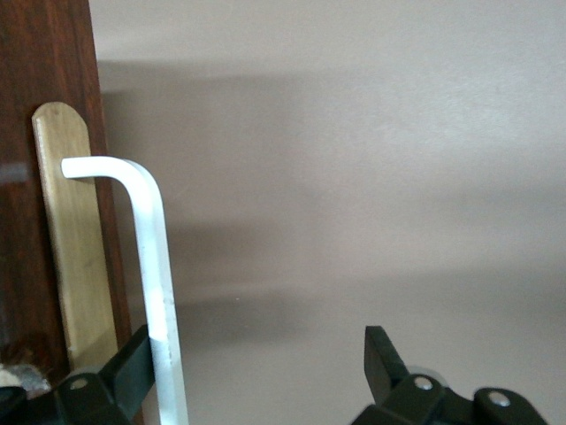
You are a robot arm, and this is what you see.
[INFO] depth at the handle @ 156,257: 12.9 cm
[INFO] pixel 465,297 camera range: 27.8 cm
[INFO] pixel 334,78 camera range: 26.4 cm
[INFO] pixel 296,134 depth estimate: 27.0 cm
